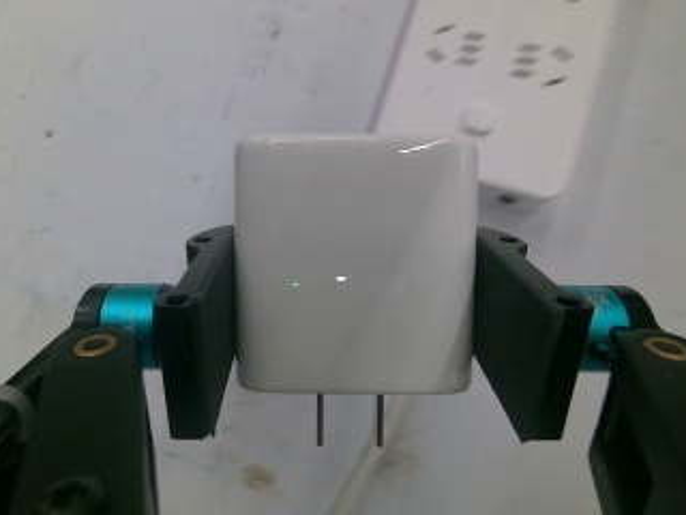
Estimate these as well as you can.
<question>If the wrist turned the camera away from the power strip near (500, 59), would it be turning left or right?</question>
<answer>left</answer>
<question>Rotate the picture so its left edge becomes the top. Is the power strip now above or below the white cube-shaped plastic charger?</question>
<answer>below</answer>
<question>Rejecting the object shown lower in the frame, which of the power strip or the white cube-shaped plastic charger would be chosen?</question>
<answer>the power strip</answer>
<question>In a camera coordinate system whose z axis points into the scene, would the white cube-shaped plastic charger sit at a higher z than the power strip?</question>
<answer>no</answer>
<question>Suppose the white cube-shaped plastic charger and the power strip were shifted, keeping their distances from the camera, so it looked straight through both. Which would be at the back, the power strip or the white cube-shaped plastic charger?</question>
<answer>the power strip</answer>
